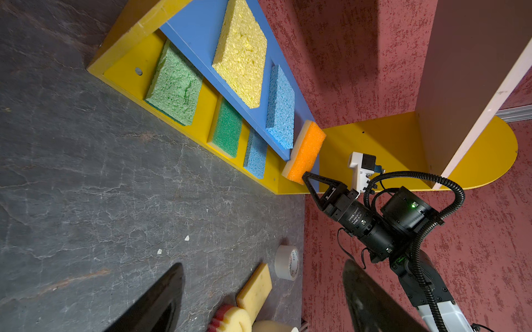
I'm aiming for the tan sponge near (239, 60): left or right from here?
left
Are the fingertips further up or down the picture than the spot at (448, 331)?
up
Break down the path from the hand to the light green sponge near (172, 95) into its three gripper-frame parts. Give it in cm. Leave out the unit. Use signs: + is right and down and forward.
(-13.6, -4.9, 24.2)
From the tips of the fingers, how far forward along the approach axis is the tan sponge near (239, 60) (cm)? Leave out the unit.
19.2
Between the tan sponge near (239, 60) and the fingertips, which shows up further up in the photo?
the tan sponge near (239, 60)
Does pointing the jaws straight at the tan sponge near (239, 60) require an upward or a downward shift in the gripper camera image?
up
